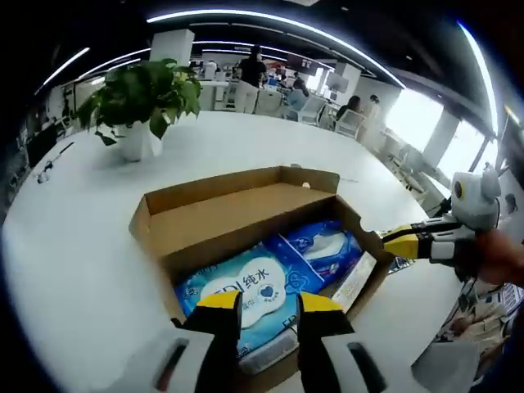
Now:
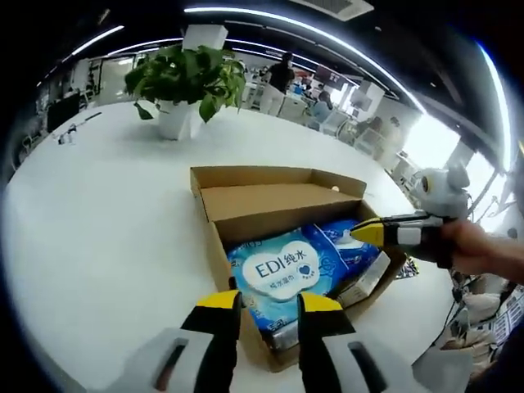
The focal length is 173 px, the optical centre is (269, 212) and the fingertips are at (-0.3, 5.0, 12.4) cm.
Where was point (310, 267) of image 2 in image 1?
[273, 287]
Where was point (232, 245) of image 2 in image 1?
[185, 274]
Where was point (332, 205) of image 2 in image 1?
[301, 208]
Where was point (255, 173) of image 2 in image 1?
[213, 186]
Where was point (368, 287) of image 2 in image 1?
[348, 300]
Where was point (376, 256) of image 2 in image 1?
[357, 260]
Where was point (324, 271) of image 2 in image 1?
[292, 289]
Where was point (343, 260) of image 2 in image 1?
[316, 272]
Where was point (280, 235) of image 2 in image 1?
[238, 254]
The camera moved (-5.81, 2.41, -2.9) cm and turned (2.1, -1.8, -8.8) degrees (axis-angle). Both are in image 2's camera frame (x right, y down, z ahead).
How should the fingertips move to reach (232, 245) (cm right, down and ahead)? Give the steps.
Same point in image 1: (185, 274)
Lens distortion: too large to triangulate
Depth by eye ≈ 21.2 cm
Right of the camera ≈ -4.7 cm
Down from the camera ≈ 4.1 cm
From the fingertips = (right, down, depth) - fingertips = (-4.7, 4.1, 21.2) - (-0.3, 5.0, 12.4) = (-4.4, -0.9, 8.8) cm
Between the fingers? no
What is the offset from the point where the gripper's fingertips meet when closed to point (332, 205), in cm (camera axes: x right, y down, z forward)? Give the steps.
Same point in image 1: (301, 208)
Lens distortion: too large to triangulate
Depth by eye ≈ 26.9 cm
Right of the camera ≈ 10.3 cm
Down from the camera ≈ -1.2 cm
From the fingertips = (right, down, depth) - fingertips = (10.3, -1.2, 26.9) - (-0.3, 5.0, 12.4) = (10.6, -6.2, 14.5) cm
Between the fingers? no
